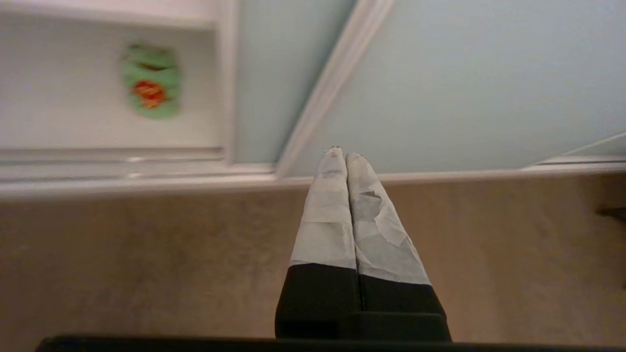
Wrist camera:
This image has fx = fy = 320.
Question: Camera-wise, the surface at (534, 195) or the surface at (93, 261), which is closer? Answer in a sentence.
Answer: It looks like the surface at (93, 261) is nearer.

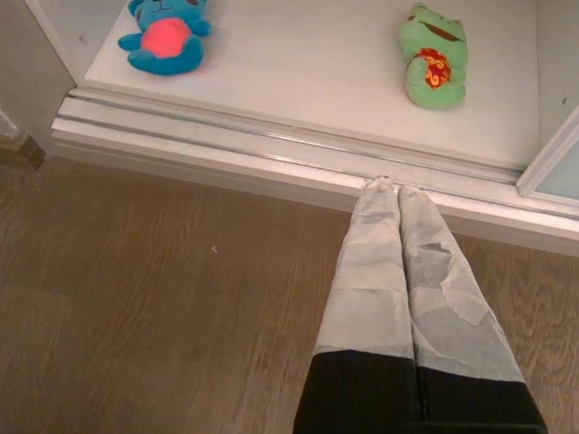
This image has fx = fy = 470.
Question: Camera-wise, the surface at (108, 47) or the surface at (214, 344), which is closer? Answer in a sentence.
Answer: It looks like the surface at (214, 344) is nearer.

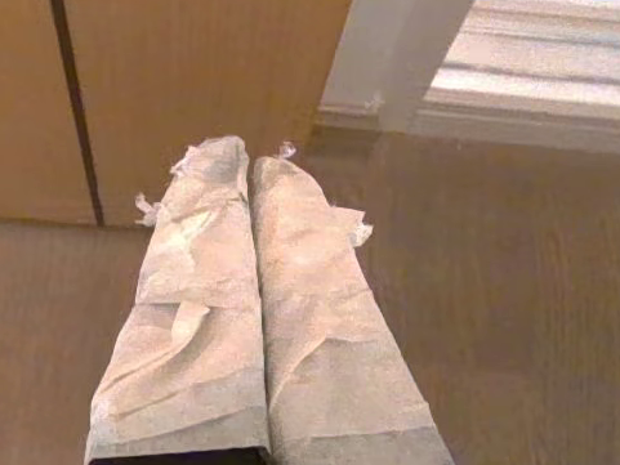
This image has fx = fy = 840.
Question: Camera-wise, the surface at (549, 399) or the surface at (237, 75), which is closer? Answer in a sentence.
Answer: It looks like the surface at (237, 75) is nearer.

